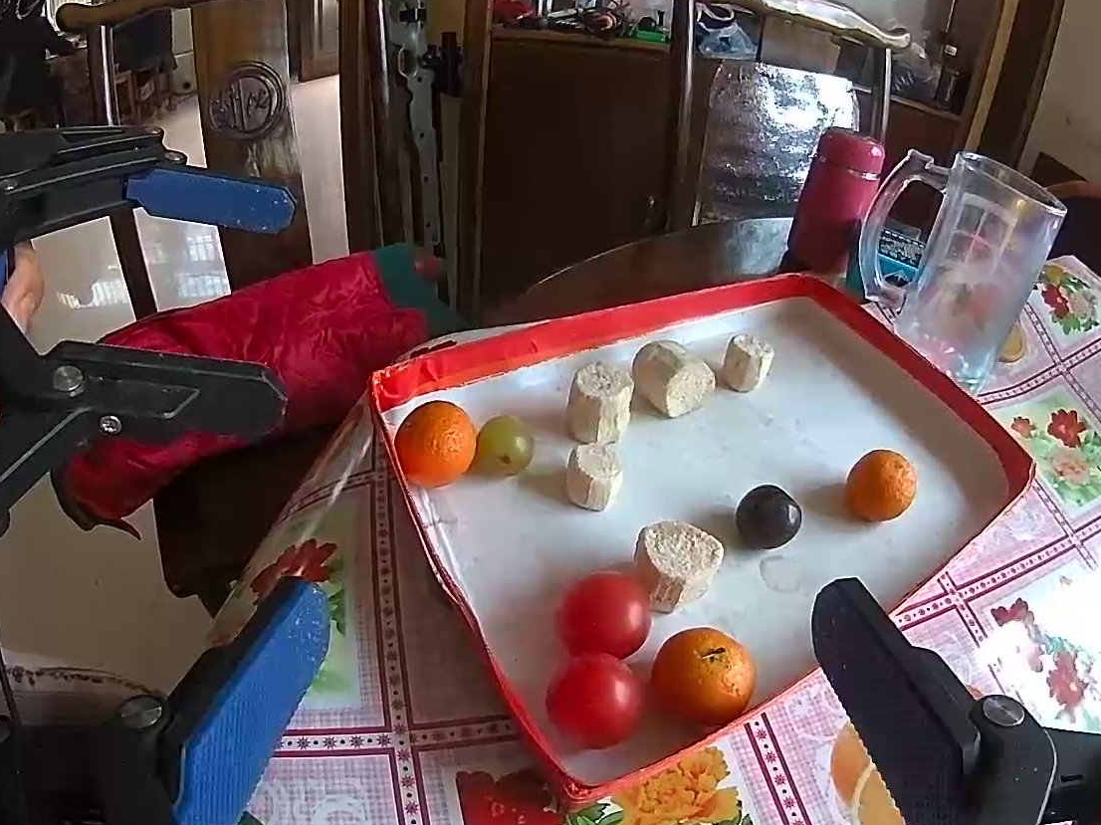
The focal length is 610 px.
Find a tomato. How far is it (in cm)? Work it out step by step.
Pixel: (603, 615)
Opposite edges: (556, 609), (649, 617)
Apparent span = sqrt((649 - 556)**2 + (617 - 609)**2) = 93 px
Physical span ~ 3.2 cm
Distance = focal length * physical span / apparent span = 610 * 3.2 / 93 = 21.0 cm
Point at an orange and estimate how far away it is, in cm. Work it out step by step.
Pixel: (438, 435)
Opposite edges: (436, 400), (436, 486)
Apparent span = 486 - 400 = 86 px
Physical span ~ 3.5 cm
Distance = focal length * physical span / apparent span = 610 * 3.5 / 86 = 24.8 cm
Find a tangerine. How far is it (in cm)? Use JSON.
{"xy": [880, 489], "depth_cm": 25.3}
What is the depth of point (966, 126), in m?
1.262
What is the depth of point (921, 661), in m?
0.076
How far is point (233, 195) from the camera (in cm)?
17.0
